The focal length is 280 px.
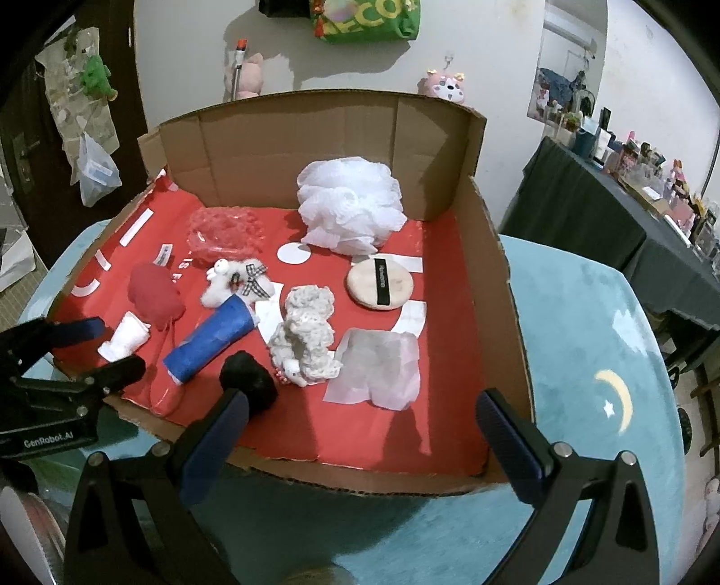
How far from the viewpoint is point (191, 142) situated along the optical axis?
227 mm

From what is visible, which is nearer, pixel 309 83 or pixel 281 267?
pixel 281 267

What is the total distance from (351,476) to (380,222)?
0.183 metres

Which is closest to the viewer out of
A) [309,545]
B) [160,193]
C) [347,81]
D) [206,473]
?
[206,473]

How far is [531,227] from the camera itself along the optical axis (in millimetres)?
886

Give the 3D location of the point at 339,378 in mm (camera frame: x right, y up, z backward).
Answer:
(-12, -39, -161)

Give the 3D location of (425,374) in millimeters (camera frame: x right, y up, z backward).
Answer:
(44, -42, -179)

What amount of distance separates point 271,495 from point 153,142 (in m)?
0.375

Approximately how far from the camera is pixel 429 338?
0.197m

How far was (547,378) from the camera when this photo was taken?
0.179m

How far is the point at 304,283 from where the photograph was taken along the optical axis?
22.6 cm

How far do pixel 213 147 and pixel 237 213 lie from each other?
0.122 m

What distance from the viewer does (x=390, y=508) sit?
12.8 centimetres

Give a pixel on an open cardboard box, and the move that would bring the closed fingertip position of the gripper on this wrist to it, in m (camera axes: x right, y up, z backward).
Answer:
[495,252], offset (0.081, 0.073, -0.022)

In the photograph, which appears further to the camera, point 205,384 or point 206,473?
point 205,384

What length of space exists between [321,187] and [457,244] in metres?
0.129

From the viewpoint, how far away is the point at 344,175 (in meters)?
0.208

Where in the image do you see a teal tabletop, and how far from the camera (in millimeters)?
[585, 315], 221 millimeters

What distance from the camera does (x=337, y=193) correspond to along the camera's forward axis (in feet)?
0.679
